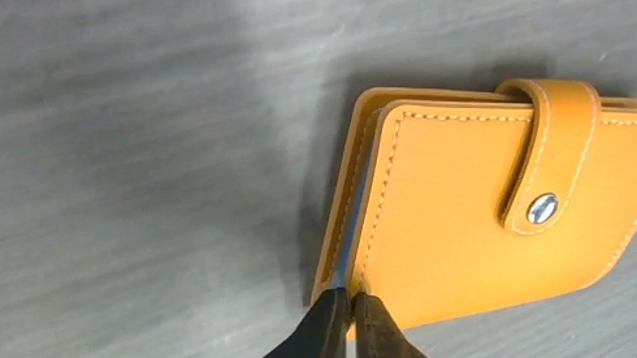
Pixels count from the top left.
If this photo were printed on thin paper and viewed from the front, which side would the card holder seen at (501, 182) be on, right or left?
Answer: Right
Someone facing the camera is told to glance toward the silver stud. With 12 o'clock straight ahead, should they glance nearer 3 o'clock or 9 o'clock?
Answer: 9 o'clock
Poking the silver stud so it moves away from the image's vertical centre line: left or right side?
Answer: Left
